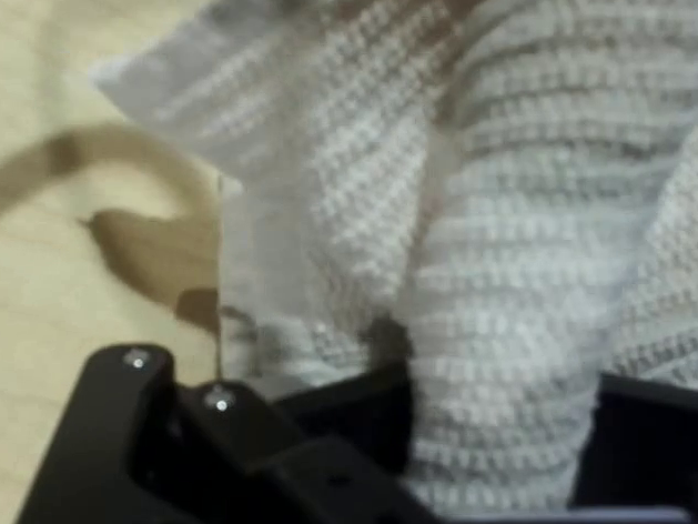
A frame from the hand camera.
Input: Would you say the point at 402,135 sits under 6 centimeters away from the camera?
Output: no
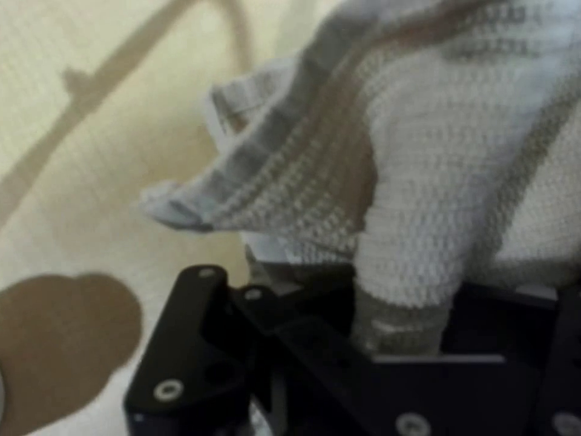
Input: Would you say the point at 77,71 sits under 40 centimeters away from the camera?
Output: yes
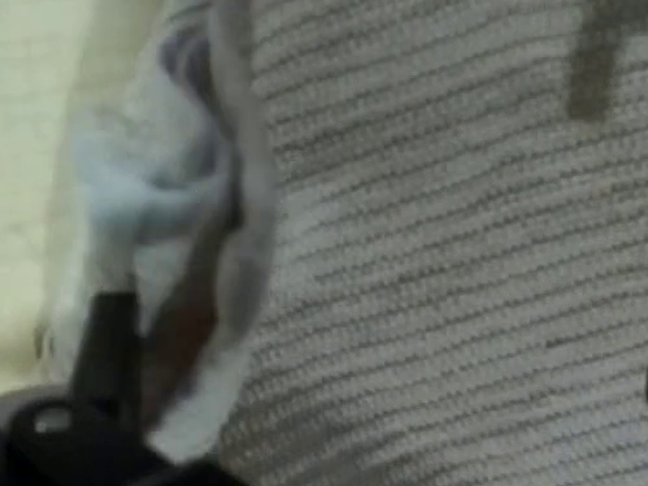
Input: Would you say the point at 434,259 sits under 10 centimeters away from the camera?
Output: no
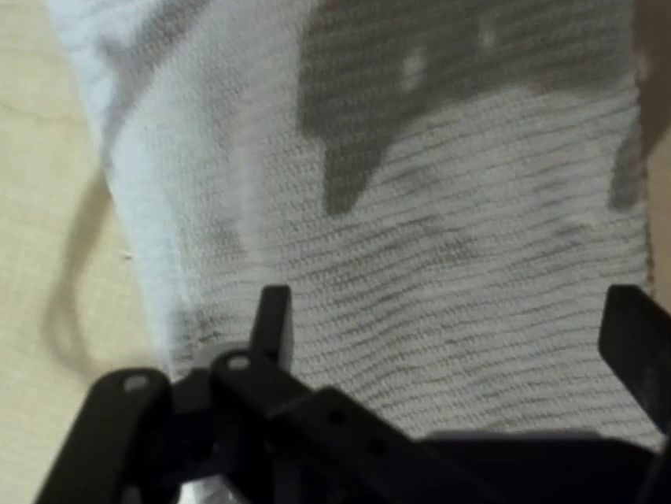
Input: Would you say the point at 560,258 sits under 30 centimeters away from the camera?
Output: yes
